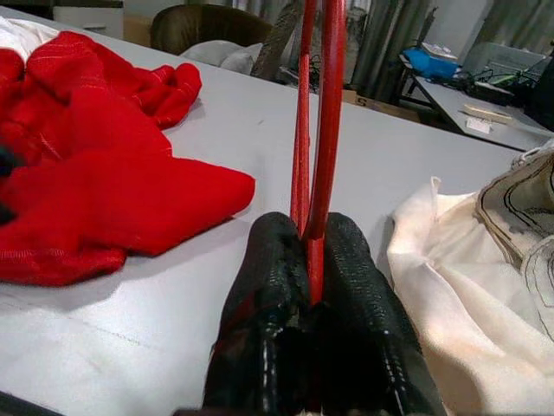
The distance between the camera and pixel (139,250) comes out to 9 inches.
From where the picture was taken, pixel (169,236) is about 9 inches away.
Pixel (19,133) appears at a camera distance of 10 inches.
